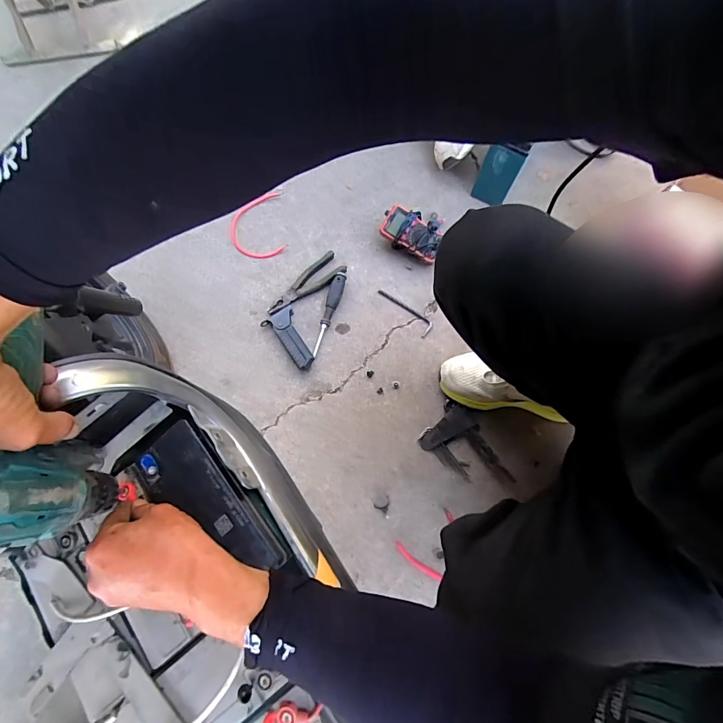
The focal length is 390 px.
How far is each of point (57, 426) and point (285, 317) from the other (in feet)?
1.78

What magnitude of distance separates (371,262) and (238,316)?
313mm

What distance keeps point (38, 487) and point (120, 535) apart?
0.280 ft

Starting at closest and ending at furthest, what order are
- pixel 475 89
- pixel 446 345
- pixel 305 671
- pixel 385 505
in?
pixel 475 89, pixel 305 671, pixel 385 505, pixel 446 345

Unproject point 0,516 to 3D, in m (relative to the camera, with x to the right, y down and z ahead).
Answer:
(-0.204, 0.087, 0.204)

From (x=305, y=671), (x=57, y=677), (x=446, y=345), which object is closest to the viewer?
(x=305, y=671)

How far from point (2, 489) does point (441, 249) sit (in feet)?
1.36

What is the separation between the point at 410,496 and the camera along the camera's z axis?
700mm

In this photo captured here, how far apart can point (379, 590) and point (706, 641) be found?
42.1 centimetres

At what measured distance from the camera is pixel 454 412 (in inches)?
29.18

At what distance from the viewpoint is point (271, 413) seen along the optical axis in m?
0.74

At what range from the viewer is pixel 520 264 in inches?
14.52

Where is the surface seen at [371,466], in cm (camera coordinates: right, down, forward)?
(1.7, 19.1, 71.4)

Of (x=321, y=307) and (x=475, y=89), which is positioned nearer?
(x=475, y=89)

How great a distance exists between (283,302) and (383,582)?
554 millimetres

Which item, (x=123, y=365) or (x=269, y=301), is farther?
(x=269, y=301)

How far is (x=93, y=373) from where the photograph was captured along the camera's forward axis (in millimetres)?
317

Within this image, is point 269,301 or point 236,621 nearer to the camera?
point 236,621

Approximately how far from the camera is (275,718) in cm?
32.4

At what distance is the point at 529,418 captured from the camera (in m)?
0.74

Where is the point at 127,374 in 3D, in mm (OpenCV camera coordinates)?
(-216, 11, 339)

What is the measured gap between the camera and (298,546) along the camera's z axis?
15.45 inches

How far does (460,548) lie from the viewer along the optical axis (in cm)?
40.5
